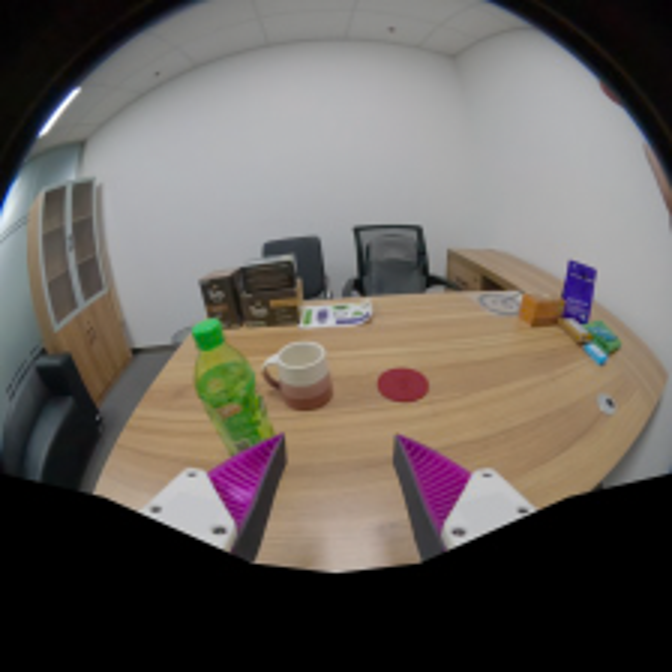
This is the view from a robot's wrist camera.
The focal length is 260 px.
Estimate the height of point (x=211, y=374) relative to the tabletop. It's 16.1 cm up.
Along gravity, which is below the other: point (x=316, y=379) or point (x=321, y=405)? It's point (x=321, y=405).
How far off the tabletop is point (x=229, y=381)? It's 15.0 cm up.
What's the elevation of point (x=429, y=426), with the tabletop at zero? It's 0.0 cm up.
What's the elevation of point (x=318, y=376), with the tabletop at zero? Its height is 5.4 cm.
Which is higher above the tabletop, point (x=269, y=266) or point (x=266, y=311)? Point (x=269, y=266) is higher.
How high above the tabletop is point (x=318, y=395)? Its height is 2.5 cm.
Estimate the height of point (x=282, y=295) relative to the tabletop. Its height is 8.4 cm.
